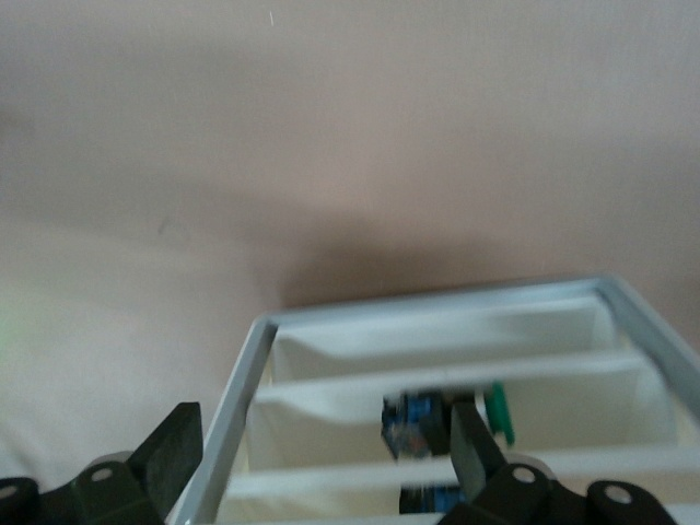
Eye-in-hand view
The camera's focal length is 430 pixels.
From the camera's point of view, is the spot at 677,481 more than 30 centimetres away? Return a boolean.
false
Which object lies further away from the lens, the spot at 496,120 or the drawer near 439,328?
the drawer near 439,328
Find the distance between the spot at 557,245 and the camera.
31.4 centimetres
depth of the spot at 289,354
34.7 centimetres
Does the spot at 649,505 lie farther from the camera than the spot at 205,59? Return a boolean.
false
Measure the straight-line distance from the spot at 289,354 to the drawer near 439,328.
12.3 centimetres
depth of the spot at 23,133
30.7 centimetres
